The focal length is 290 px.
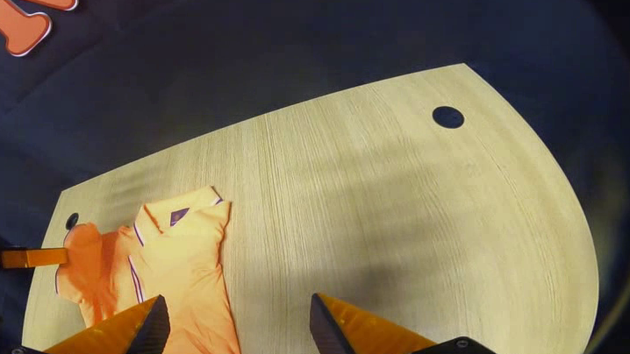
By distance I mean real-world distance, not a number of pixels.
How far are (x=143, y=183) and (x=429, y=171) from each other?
1.783 feet

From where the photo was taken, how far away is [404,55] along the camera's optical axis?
0.465 meters

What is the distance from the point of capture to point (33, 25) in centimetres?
19.4

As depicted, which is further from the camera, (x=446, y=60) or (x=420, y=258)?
(x=446, y=60)

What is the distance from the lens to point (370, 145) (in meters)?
0.432

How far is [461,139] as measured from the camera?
0.395 metres

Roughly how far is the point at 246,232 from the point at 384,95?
0.366 metres

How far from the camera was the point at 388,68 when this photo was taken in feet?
1.623

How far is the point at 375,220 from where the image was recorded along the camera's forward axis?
0.352 meters

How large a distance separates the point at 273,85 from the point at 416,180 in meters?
0.304

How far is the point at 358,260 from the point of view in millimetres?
322

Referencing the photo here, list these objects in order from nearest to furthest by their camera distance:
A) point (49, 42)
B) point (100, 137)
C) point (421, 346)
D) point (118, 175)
point (421, 346), point (49, 42), point (100, 137), point (118, 175)

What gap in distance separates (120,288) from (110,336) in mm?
380

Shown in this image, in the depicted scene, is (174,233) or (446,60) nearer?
(174,233)

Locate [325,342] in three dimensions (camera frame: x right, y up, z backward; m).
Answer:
(0.011, -0.088, -0.114)

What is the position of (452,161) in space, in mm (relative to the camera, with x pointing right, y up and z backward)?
(204, 26, -377)

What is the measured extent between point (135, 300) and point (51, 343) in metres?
0.299

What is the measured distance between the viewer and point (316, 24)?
37.3 centimetres

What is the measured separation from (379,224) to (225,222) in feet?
0.723

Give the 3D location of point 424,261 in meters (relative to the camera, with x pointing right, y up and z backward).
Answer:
(0.134, -0.107, -0.302)

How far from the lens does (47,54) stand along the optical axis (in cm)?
25.5

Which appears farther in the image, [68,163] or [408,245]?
[68,163]

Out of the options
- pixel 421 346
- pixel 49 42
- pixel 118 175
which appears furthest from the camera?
pixel 118 175
